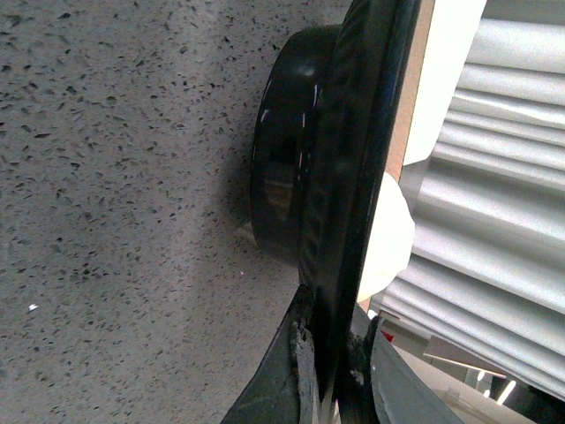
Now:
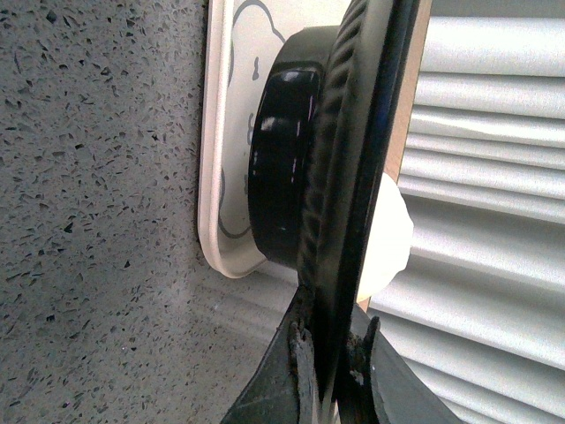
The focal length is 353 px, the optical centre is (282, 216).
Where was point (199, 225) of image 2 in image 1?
hidden
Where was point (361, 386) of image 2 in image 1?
on the gripper
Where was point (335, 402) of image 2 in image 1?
on the gripper
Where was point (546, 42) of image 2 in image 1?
out of view
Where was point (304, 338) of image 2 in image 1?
on the gripper
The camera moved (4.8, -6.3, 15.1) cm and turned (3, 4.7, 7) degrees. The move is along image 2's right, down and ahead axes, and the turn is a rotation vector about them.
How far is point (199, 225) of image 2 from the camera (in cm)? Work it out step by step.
In image 1: hidden, so can't triangulate
Depth ≈ 14.7 cm
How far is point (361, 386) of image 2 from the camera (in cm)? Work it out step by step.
In image 1: it moves with the camera, so can't triangulate
Depth ≈ 6.4 cm
